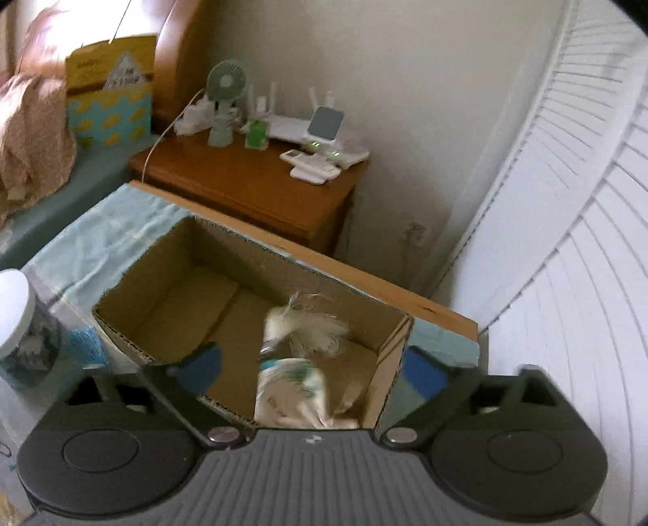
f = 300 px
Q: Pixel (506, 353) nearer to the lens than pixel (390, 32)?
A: Yes
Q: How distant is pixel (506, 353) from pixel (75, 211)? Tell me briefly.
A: About 81.6 cm.
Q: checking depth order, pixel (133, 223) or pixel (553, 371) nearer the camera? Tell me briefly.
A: Pixel (553, 371), it seems.
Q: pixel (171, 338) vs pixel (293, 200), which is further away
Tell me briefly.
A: Pixel (293, 200) is more distant.
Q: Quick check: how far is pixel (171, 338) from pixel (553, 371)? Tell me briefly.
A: Approximately 34.7 cm.
